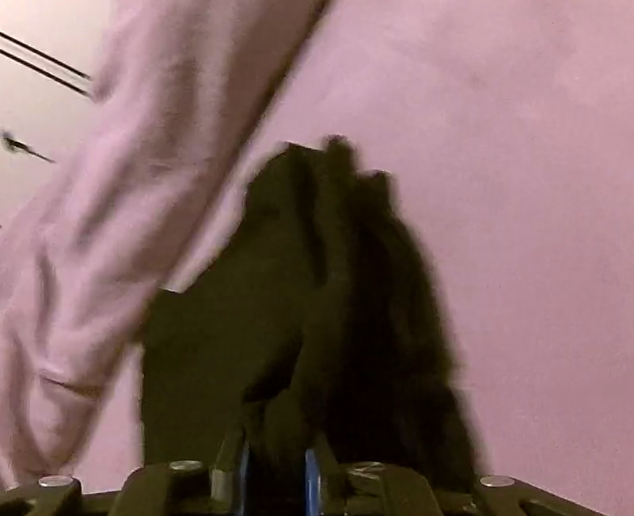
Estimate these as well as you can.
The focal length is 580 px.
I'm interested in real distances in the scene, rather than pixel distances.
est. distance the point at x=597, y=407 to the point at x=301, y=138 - 0.335 meters
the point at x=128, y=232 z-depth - 0.612 meters
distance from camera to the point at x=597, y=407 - 0.133 meters
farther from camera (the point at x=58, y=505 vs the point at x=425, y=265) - the point at x=425, y=265
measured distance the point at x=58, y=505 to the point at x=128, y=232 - 0.567 meters
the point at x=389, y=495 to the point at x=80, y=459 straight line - 0.683 meters
